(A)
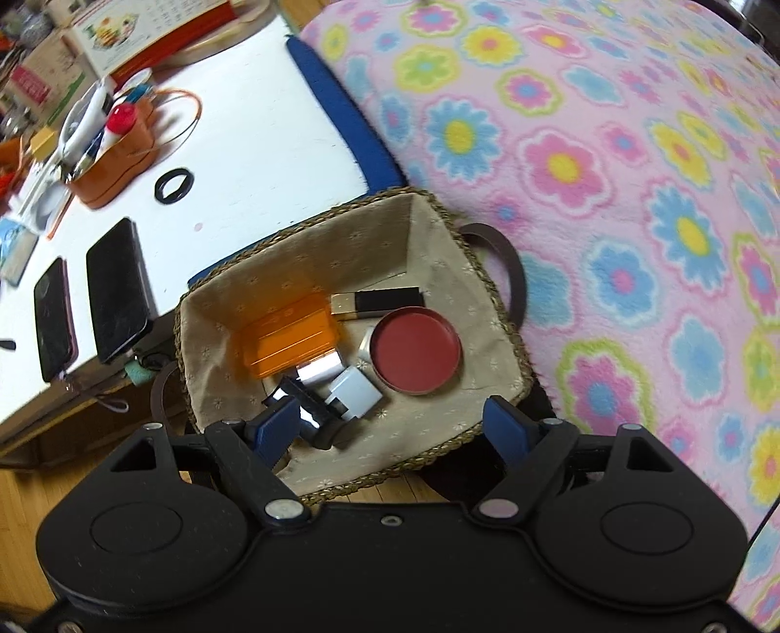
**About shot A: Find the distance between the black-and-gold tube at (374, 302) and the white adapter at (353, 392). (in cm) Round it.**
8 cm.

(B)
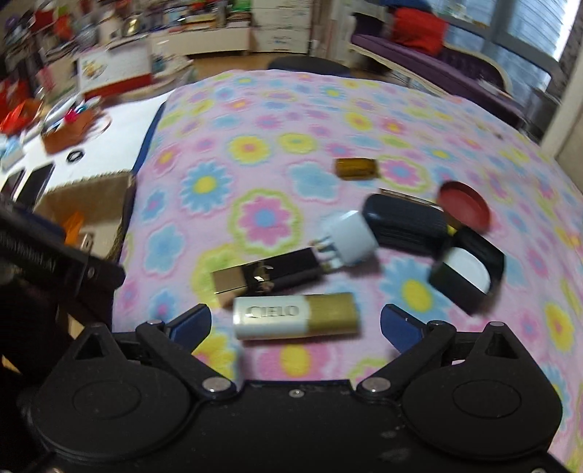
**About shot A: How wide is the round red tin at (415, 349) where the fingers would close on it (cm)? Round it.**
8 cm.

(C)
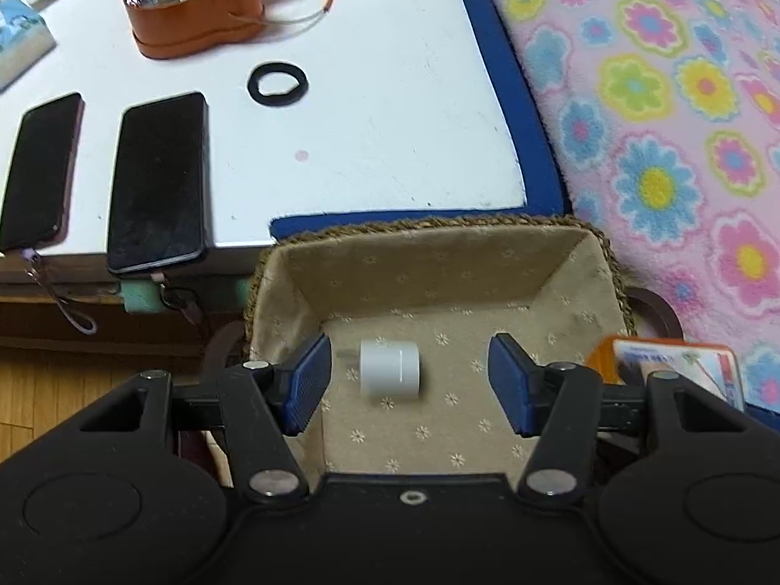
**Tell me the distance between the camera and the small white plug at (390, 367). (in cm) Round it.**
32 cm.

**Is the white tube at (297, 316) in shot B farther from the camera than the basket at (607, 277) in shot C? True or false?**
False.

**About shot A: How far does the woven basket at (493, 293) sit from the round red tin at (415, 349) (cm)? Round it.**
9 cm.

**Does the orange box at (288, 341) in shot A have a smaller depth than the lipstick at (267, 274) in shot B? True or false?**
False.

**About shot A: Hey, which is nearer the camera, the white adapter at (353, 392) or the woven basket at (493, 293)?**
The woven basket.

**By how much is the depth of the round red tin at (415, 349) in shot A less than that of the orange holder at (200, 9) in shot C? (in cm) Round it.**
5 cm.

